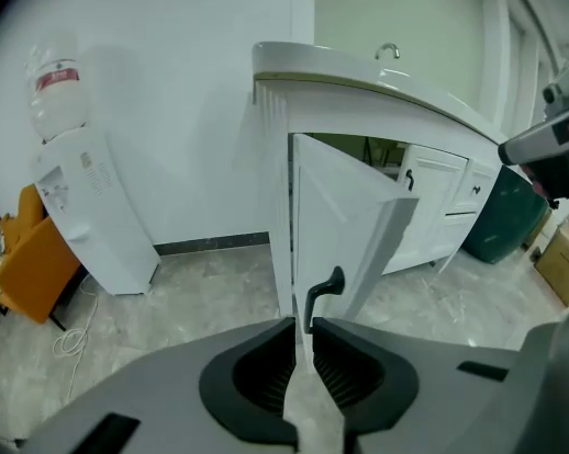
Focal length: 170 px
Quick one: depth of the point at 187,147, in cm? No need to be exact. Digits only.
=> 67
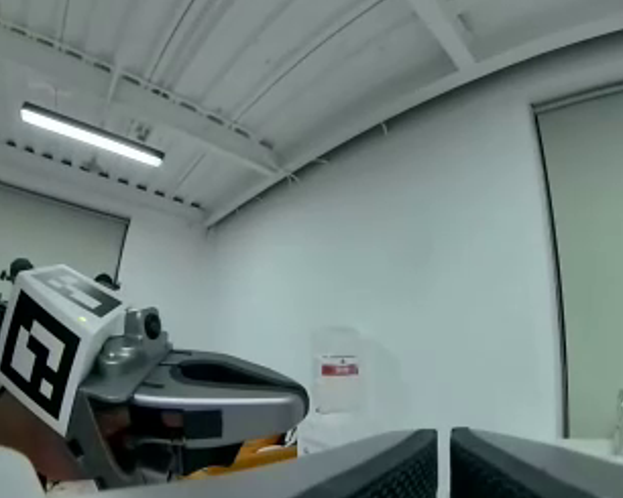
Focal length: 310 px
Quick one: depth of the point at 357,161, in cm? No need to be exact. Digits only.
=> 222
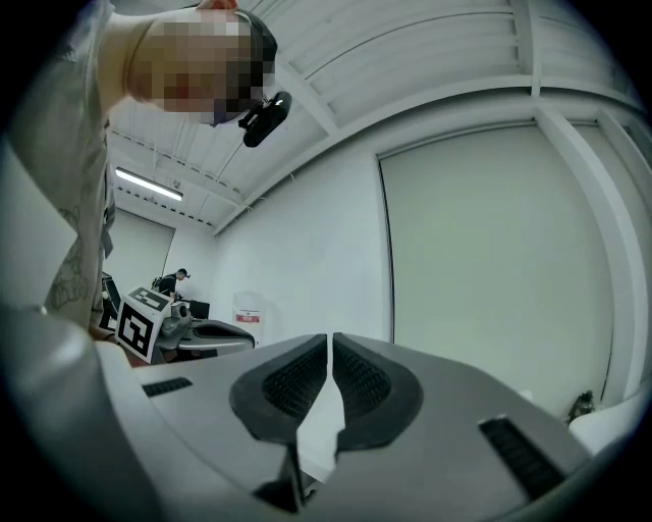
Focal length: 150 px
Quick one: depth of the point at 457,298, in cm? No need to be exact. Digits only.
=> 66
